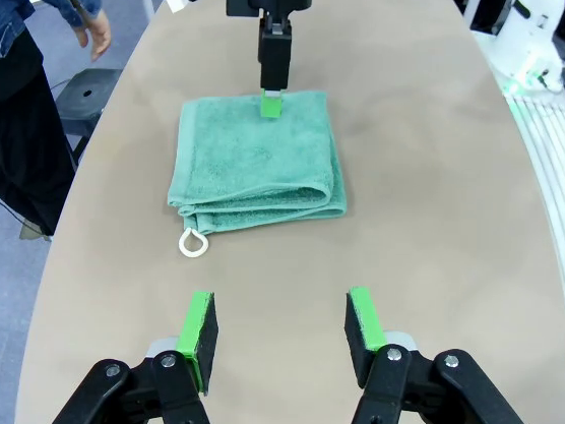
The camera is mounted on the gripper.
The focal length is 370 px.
Input: Which has the larger distance to the camera, the towel @ x=256, y=160 or the surface at x=467, y=49?
Output: the surface at x=467, y=49
Input: I want to know how far the surface at x=63, y=346 is from the camera. Report lengths in inches. Round it. Write numbers in words.
Output: twelve inches
Input: Figure out the depth difference between the surface at x=81, y=167 and the closer surface at x=432, y=368
Report lengths in inches. Round it. Write numbers in words.
Output: thirteen inches
Input: Guess how far the surface at x=259, y=325 is from the lens. Report lengths in inches. Round it. Write numbers in words.
Output: thirteen inches
Input: Please tell me the depth of the surface at x=460, y=235 as seen from the camera. Report lengths in inches. Round it. Write numbers in words.
Output: fifteen inches
Input: At what distance from the camera does the surface at x=455, y=332 appear (inches)? Round it. Write numbers in words.
Output: thirteen inches
